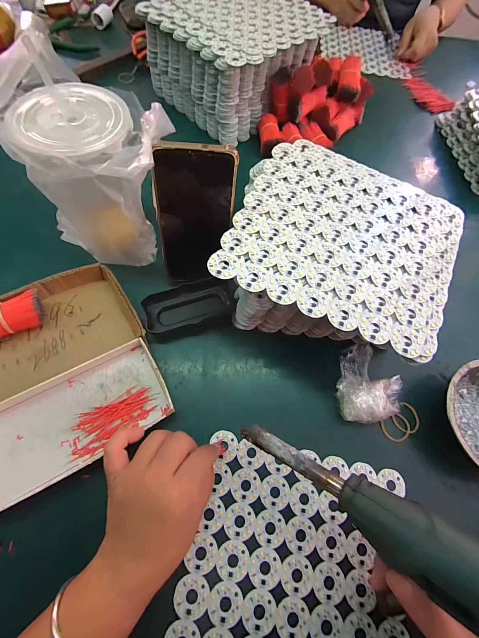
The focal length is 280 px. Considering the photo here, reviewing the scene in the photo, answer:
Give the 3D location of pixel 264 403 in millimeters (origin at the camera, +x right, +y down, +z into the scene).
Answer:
(29, 97, 328)

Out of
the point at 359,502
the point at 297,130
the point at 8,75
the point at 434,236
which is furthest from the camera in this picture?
the point at 297,130

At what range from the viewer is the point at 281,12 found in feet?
1.502

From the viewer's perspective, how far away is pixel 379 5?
60.3cm

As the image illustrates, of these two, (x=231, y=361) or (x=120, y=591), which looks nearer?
(x=120, y=591)

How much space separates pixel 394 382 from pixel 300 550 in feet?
0.656

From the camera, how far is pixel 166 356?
341 mm

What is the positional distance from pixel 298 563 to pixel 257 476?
80 mm

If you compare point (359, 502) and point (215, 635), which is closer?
point (359, 502)

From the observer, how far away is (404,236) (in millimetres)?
314

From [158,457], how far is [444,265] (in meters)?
0.351

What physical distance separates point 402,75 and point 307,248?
2.202 ft

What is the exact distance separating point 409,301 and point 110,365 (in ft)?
1.078

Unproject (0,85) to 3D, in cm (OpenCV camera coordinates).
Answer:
(-20.2, -19.8, 23.5)

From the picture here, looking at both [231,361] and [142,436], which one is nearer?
[142,436]

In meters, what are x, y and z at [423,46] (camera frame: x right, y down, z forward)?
(0.417, -0.619, 0.627)

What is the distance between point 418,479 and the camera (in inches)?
12.26

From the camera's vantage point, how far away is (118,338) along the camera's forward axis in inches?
13.18

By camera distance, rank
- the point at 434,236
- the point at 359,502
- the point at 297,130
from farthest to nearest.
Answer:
the point at 297,130
the point at 434,236
the point at 359,502

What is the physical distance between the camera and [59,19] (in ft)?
1.891

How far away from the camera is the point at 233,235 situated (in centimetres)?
28.9

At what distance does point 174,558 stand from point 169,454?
2.94 inches

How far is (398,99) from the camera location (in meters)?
0.601
